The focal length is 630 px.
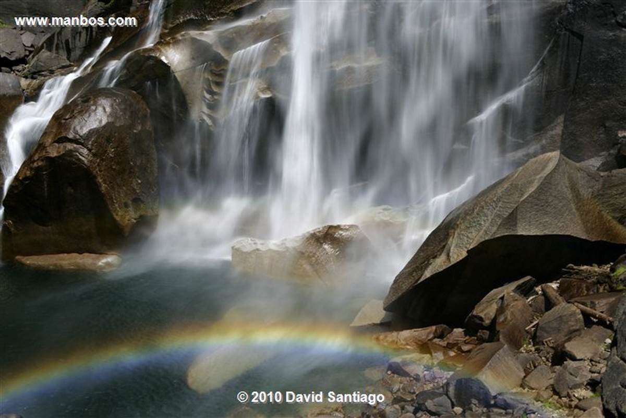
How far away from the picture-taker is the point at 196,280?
9.45 meters

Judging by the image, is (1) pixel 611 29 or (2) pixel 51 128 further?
(2) pixel 51 128

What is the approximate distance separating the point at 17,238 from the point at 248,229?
160 inches

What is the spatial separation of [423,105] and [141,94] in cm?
548

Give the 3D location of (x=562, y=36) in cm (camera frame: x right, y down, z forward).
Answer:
(354, -244, 893)

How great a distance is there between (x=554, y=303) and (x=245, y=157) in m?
7.17

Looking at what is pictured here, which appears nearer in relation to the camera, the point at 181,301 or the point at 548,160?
the point at 548,160

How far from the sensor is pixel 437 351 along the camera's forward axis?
5938 mm

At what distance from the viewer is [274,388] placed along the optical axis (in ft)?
20.1

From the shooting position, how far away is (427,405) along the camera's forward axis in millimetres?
4750

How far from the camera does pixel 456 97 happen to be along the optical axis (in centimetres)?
1028

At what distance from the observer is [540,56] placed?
9.37m

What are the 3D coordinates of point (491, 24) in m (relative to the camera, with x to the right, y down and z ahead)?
(2.82, -2.90, 9.92)

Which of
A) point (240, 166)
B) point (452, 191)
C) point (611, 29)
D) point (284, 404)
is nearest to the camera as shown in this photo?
point (284, 404)

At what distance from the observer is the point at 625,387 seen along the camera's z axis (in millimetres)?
4051

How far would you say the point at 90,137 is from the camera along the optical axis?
10625 millimetres

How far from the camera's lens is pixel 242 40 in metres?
12.2

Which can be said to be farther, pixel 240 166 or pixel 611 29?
pixel 240 166

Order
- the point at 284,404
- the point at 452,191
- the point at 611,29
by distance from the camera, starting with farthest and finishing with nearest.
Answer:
1. the point at 452,191
2. the point at 611,29
3. the point at 284,404

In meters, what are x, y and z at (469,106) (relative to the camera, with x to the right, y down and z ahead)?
(2.53, -1.66, 10.20)

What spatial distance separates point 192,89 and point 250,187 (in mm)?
2281

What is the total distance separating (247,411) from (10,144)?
32.8 ft

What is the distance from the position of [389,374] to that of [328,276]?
117 inches
